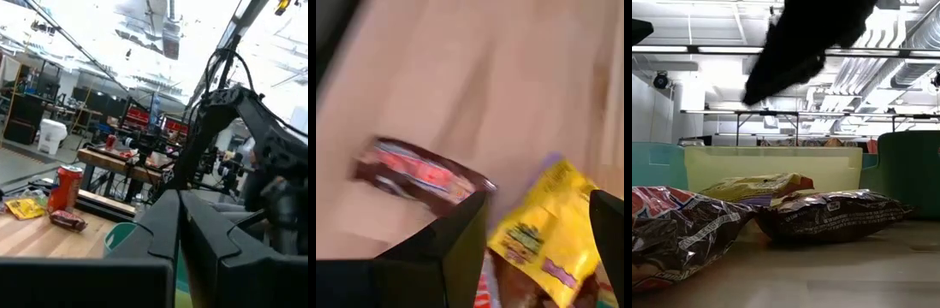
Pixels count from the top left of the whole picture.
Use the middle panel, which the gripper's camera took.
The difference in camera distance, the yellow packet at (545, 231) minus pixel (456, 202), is -2.7 cm.
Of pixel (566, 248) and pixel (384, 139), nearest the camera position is pixel (566, 248).
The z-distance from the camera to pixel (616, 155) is 19.7 cm.
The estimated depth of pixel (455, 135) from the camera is 21.9 cm.
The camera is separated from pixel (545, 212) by 16.1 cm.
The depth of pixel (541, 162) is 20.3 cm.
